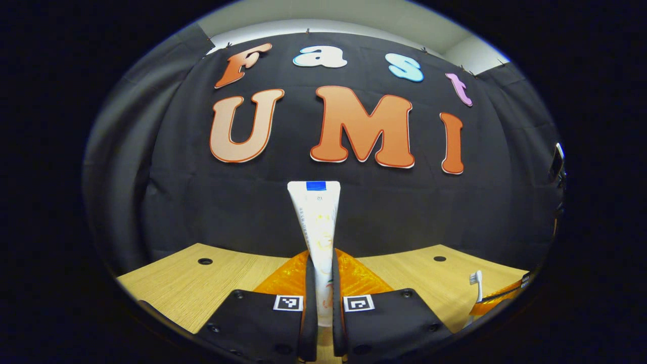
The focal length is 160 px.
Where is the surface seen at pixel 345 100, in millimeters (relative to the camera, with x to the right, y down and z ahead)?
(77, -329, 484)

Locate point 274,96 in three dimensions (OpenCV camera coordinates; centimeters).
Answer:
(-17.3, -35.8, 48.0)

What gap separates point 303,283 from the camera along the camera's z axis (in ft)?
0.259

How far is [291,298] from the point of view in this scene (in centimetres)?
6.0

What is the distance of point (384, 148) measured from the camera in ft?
1.636

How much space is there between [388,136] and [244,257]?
2.317ft

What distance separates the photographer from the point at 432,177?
0.517 m

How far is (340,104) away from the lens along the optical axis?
1.589 feet

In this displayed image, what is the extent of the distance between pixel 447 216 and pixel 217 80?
1.240 m

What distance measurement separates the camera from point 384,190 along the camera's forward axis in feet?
1.701

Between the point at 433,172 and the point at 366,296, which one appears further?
the point at 433,172

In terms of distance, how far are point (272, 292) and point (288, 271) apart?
27 millimetres

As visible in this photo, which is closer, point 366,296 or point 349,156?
point 366,296

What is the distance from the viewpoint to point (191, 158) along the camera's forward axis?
486 mm

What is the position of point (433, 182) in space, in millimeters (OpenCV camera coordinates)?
(426, -12, 518)

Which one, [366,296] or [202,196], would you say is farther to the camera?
[202,196]

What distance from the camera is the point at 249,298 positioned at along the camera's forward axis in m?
0.054

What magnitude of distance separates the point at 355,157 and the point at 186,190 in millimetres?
675

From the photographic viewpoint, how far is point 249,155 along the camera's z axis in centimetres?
48.9

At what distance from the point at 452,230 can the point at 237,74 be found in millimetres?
1247

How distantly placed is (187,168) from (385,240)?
846 mm
